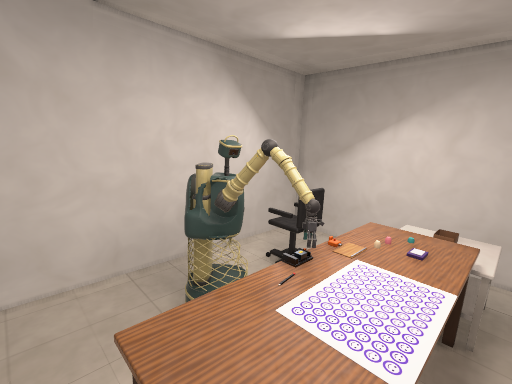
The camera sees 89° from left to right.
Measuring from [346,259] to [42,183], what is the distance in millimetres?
2363

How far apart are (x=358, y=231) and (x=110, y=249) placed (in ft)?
7.515

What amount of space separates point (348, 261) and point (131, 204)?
2.114 metres

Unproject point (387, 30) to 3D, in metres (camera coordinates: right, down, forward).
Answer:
(1.221, -1.499, 2.431)

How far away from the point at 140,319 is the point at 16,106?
1837 millimetres

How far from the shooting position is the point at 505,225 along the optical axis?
2667 mm

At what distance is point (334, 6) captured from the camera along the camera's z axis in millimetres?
2052

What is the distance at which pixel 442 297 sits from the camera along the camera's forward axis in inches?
46.67

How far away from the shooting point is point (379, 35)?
2.548m

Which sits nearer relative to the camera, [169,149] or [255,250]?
[169,149]

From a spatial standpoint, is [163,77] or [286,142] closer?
[163,77]

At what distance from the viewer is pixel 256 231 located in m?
3.986

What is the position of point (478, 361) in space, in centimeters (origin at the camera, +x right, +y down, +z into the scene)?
(151.0, 115.1, 177.8)

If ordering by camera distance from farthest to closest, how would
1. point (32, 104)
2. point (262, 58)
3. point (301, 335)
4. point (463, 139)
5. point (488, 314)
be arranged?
1. point (262, 58)
2. point (463, 139)
3. point (488, 314)
4. point (32, 104)
5. point (301, 335)

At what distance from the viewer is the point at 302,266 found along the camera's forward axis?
142.7 centimetres

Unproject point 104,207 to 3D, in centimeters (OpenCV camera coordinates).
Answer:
(-141.8, 14.5, 245.2)

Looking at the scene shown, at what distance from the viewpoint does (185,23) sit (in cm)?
248.1

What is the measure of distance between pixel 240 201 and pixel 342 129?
8.018 feet

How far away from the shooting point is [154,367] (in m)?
0.762

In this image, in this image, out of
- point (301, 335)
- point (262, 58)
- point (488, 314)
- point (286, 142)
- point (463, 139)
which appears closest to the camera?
point (301, 335)

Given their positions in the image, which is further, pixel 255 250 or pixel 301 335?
pixel 255 250

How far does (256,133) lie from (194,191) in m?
1.779

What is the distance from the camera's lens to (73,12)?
206.0 cm
